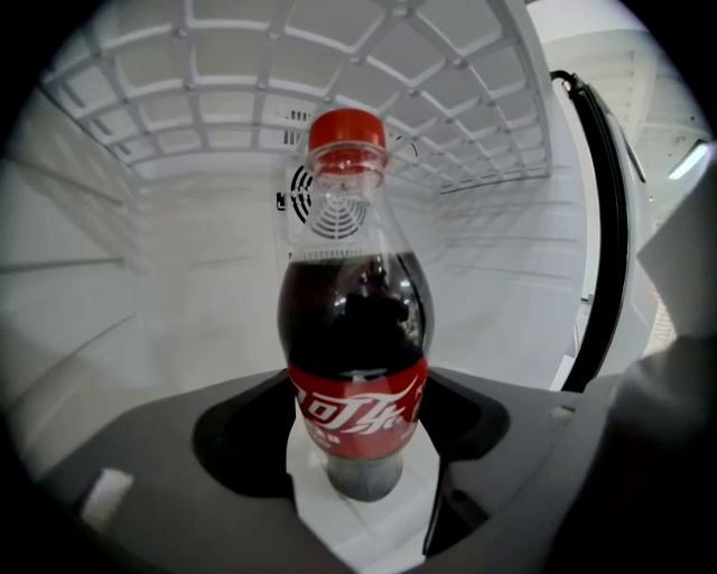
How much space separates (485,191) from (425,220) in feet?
0.306

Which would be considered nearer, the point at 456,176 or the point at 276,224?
the point at 276,224

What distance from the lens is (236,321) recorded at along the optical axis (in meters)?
0.126

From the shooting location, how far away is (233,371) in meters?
0.126

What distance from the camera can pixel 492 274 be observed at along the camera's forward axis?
0.609ft

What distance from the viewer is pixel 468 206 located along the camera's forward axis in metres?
0.194

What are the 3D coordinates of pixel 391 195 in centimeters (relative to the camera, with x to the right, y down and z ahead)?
(4.3, -11.5, 19.7)

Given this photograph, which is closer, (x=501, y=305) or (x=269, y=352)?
(x=269, y=352)

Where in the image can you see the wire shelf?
(335, 90)

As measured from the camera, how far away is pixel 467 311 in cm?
22.3

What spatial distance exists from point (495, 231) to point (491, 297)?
86mm

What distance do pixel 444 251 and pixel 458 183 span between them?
0.102 m

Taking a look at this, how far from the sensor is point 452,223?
22.1 cm

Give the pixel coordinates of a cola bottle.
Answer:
(360,335)

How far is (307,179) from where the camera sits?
137 mm

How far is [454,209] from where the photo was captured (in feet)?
0.696

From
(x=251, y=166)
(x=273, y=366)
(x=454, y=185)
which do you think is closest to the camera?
(x=251, y=166)

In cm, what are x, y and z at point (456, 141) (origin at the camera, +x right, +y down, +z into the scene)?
(8.0, -11.7, 10.0)

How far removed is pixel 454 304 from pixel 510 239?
12.2 cm
